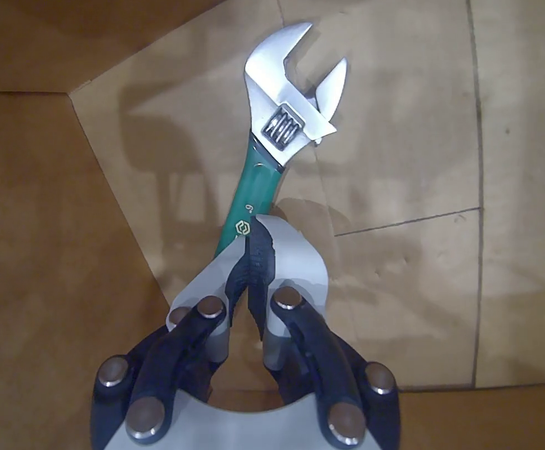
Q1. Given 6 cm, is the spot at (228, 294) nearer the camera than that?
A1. no

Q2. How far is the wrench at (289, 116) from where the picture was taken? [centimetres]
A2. 11.5 cm

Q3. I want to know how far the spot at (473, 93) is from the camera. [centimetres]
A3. 10.6 cm

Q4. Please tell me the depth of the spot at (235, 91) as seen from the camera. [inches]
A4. 4.7 in

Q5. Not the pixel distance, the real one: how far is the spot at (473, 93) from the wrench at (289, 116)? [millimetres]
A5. 73 mm

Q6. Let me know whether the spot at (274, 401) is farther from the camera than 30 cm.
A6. no

